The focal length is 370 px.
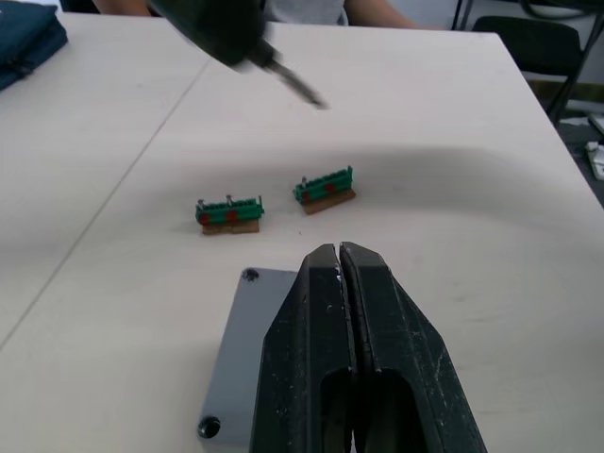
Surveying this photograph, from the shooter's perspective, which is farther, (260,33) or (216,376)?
(260,33)

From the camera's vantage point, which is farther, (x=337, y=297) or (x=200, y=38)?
(x=200, y=38)

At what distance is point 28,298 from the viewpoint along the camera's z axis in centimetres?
23.3

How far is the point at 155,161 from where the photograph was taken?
0.33 m

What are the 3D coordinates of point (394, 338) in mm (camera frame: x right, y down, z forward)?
(15, 18, 61)

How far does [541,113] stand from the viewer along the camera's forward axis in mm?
400

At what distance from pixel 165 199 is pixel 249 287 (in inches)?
6.10

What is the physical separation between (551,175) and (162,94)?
39.9 cm

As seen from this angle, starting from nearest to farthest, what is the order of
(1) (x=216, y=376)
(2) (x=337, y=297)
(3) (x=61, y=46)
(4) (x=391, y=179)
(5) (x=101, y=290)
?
1. (2) (x=337, y=297)
2. (1) (x=216, y=376)
3. (5) (x=101, y=290)
4. (4) (x=391, y=179)
5. (3) (x=61, y=46)

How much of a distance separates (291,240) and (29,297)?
0.17 meters

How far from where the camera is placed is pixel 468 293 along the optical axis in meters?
0.23

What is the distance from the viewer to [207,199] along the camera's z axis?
0.29m

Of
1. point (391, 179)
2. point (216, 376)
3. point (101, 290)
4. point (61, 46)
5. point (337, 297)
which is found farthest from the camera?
point (61, 46)

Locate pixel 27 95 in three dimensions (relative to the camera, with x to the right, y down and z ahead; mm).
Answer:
(-305, -146, 417)

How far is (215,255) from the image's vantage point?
10.08 inches

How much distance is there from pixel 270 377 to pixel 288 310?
1.4 cm

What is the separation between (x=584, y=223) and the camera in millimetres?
281

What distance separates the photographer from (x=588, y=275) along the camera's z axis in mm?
244

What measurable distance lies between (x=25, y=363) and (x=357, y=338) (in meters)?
0.22

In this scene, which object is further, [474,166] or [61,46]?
[61,46]

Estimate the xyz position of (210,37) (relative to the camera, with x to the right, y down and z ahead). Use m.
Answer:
(-0.044, -0.093, 0.183)

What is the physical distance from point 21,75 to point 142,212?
303 millimetres

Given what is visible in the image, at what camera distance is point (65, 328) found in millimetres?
218
